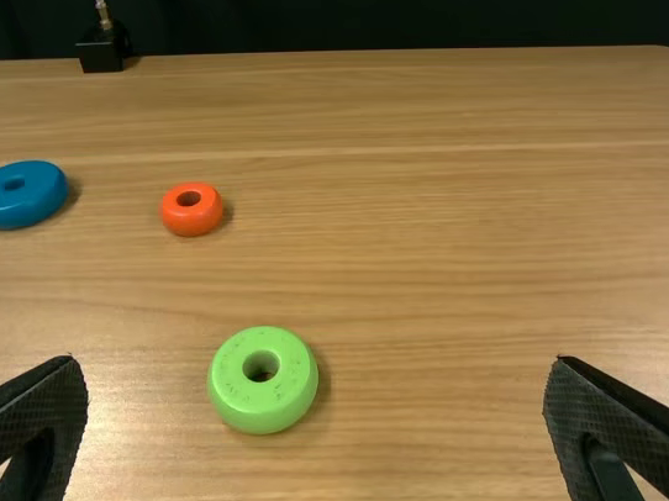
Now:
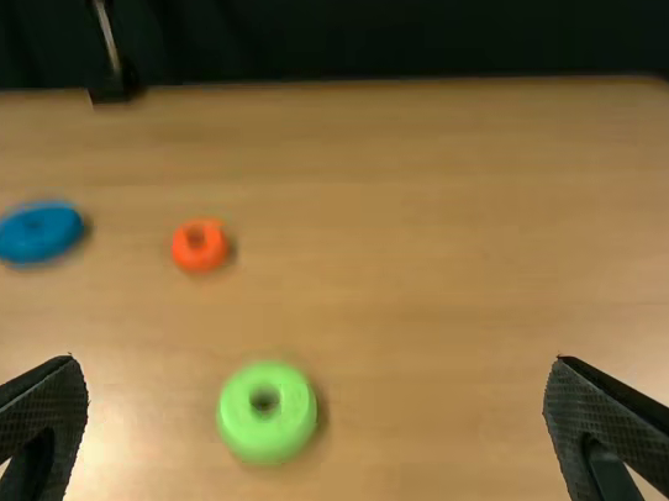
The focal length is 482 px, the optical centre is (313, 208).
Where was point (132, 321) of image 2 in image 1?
[119, 285]
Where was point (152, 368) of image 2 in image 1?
[140, 333]
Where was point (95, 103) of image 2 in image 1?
[85, 65]
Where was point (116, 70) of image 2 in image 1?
[107, 32]
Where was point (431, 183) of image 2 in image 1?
[436, 150]
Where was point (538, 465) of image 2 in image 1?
hidden
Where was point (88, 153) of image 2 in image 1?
[75, 116]
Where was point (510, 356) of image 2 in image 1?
[522, 324]
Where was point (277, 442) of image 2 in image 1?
[274, 410]
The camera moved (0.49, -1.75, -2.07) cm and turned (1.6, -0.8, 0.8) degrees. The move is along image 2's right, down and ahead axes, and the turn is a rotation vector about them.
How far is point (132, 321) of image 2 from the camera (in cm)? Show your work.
Same point in image 1: (119, 285)
Lens distortion: small
Without the rotation = (119, 285) rotated by (-1.6, 0.8, -0.8) degrees = (127, 301)
Parallax in y = 301 - 321 = -20 px
Pixels from centre = 301 - 208 = 93 px
Depth = (focal length · move down - pixels from centre · move ahead) / parallax = (482 · (-1.75) - 93 · (-2.07)) / (-20) = (-843.5 - (-192.51)) / (-20) = -650.99 / (-20) = 32.5 cm
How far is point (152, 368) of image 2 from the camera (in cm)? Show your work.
Same point in image 1: (140, 333)
Lens distortion: small
Without the rotation = (140, 333) rotated by (-1.6, 0.8, -0.8) degrees = (148, 349)
Parallax in y = 349 - 368 = -19 px
Pixels from centre = 349 - 208 = 141 px
Depth = (focal length · move down - pixels from centre · move ahead) / parallax = (482 · (-1.75) - 141 · (-2.07)) / (-19) = (-843.5 - (-291.87)) / (-19) = -551.63 / (-19) = 29.0 cm
